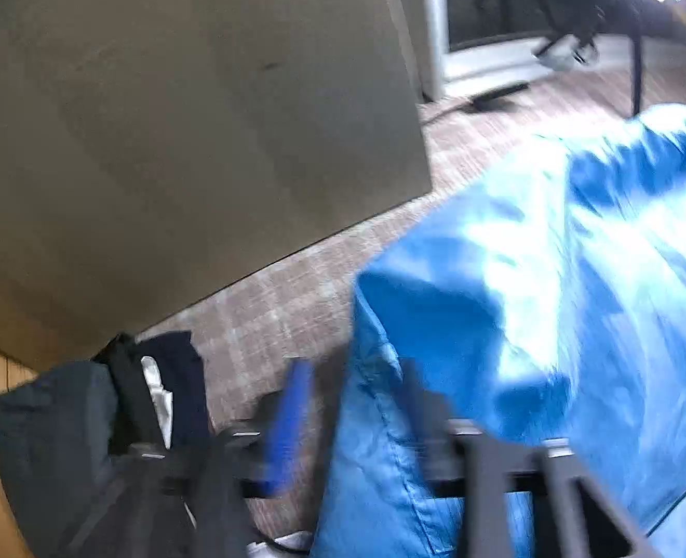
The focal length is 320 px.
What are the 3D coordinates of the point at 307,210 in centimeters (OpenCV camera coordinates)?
(-2.8, -5.4, 25.0)

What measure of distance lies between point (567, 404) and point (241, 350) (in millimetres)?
246

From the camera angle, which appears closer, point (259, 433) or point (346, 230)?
point (259, 433)

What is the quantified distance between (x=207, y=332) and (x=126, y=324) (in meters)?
0.097

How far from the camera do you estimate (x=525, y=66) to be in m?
0.286

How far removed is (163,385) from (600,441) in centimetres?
31.3

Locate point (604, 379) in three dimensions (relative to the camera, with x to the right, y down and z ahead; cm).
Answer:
(18.2, 7.1, 16.0)

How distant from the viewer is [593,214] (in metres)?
0.199

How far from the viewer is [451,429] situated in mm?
74

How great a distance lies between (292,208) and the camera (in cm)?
24.4

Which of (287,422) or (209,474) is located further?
(287,422)

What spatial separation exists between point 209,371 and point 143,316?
0.092 m

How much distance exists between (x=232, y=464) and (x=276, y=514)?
183mm

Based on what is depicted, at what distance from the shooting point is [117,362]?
167 millimetres

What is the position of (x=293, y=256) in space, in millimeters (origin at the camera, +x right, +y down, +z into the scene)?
(-41, -19, 266)

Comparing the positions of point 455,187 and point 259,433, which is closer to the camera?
point 259,433

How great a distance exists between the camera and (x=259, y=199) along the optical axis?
23.0cm

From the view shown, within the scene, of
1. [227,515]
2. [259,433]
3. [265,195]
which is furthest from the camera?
[265,195]

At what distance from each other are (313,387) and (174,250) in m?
0.152

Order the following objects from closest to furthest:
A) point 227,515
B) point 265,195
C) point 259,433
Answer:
point 227,515 < point 259,433 < point 265,195

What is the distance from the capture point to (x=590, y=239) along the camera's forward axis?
0.194m

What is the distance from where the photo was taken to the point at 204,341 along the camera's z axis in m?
0.257

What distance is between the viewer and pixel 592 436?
0.148 metres
